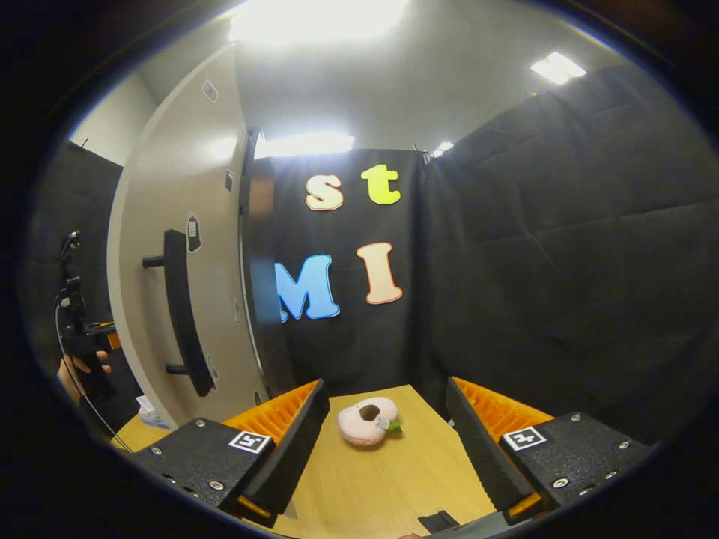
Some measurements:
Question: Estimate the distance from the camera to the surface at 331,195. Roughly is fine.
Answer: 112 centimetres

Question: Camera distance of the surface at 459,152? Roughly is fine.
Answer: 90 centimetres

Question: Please tell me whether the surface at 247,421 or the surface at 522,362 is farther from the camera.
Answer: the surface at 522,362

Question: camera to the surface at 331,245 distance pls
Roughly is fine.
Answer: 106 centimetres

Question: the surface at 368,235 or the surface at 579,347 nearer to camera
Answer: the surface at 579,347

